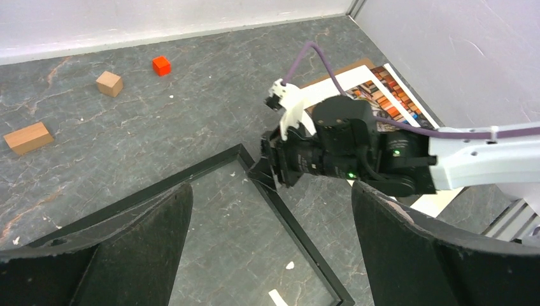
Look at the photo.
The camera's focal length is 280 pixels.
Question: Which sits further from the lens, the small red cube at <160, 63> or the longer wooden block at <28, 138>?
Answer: The small red cube.

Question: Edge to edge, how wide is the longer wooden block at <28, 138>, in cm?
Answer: 3.4 cm.

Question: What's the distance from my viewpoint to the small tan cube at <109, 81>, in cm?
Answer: 48.8 cm.

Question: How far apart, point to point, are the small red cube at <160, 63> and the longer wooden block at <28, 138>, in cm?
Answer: 25.2 cm.

